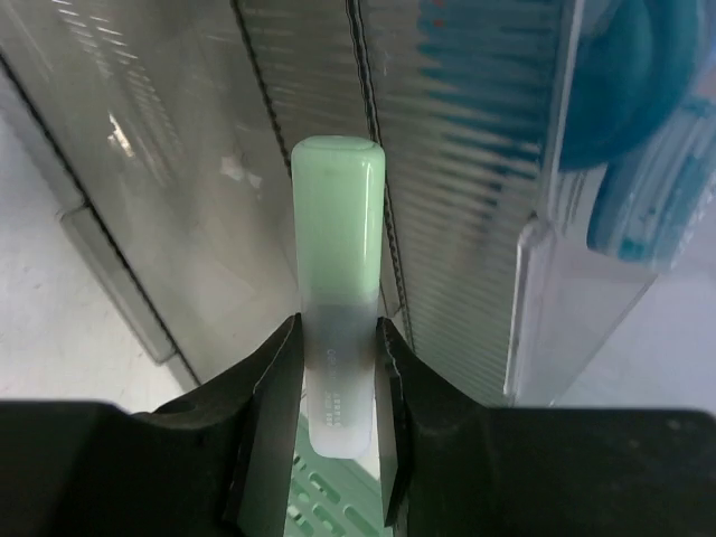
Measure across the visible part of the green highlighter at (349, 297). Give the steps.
Real size ≈ 2.2 cm
Opposite edges: (301, 297), (377, 297)
Apparent size = 377 − 301 = 76 px
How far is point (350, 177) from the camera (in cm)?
10.6
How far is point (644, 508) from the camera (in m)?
0.029
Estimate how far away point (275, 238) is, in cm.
25.8
